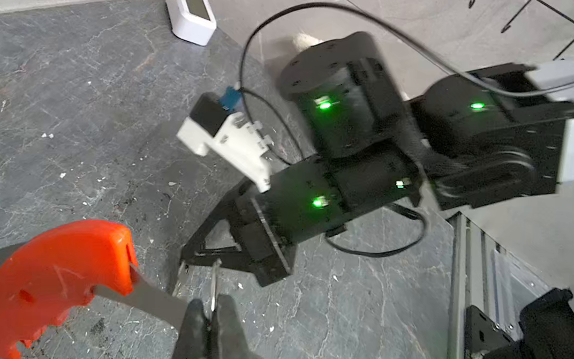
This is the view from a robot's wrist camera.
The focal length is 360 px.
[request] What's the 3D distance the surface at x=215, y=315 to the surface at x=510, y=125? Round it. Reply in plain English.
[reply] approx 0.23 m
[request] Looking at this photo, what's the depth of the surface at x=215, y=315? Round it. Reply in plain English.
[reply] About 0.09 m.
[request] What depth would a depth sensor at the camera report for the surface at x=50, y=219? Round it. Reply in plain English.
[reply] The surface at x=50, y=219 sits about 0.31 m away.
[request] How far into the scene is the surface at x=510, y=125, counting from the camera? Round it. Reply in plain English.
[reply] I'd say 0.25 m.
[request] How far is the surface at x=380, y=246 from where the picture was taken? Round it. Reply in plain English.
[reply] Roughly 0.58 m.
